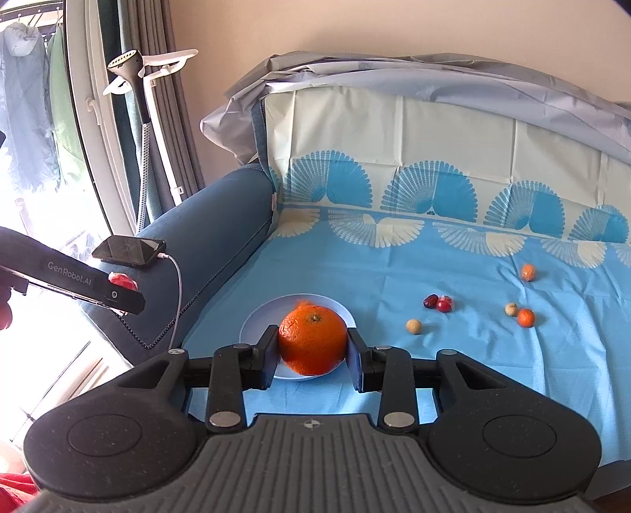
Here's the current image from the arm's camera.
Between the spot at pixel (398, 317) and the spot at pixel (182, 165), the one closer to the camera is the spot at pixel (398, 317).
The estimated depth of the spot at pixel (203, 376) from the camera is 8.8 cm.
The real-world distance between the spot at pixel (338, 341) and the spot at pixel (223, 99) is approximately 117.3 cm.
